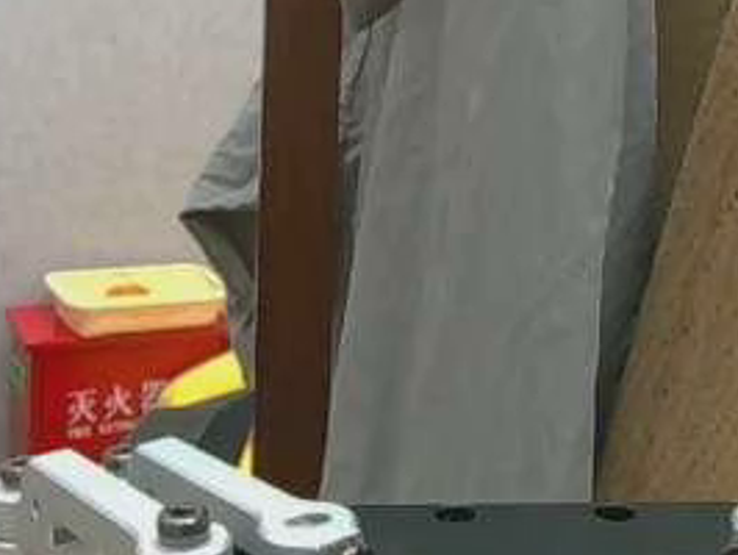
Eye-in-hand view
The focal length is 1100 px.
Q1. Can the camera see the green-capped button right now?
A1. no

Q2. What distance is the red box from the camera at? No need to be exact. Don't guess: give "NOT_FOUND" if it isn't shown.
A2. 1.7 m

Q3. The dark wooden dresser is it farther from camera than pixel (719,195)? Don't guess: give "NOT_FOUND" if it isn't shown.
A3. NOT_FOUND

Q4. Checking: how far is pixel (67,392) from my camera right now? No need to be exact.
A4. 1.7 m

